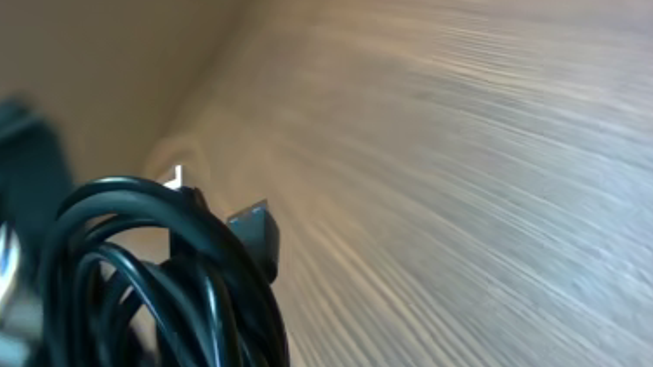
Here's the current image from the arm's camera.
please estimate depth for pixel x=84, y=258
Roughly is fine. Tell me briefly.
Close to 113 mm.
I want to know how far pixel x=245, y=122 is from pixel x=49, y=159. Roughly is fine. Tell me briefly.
Best guess: 507 mm.
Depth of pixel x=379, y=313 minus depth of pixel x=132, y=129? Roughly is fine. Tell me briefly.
Just about -514 mm.
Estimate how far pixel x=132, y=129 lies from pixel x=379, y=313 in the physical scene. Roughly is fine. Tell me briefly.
635 mm or so.
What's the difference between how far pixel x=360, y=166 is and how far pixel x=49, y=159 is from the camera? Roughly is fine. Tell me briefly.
299 mm, approximately.
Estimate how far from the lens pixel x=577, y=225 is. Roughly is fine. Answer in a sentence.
That's 281 mm.
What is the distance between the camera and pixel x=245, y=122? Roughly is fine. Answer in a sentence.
It's roughly 640 mm from the lens.
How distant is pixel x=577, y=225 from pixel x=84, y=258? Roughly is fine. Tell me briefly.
Approximately 238 mm.
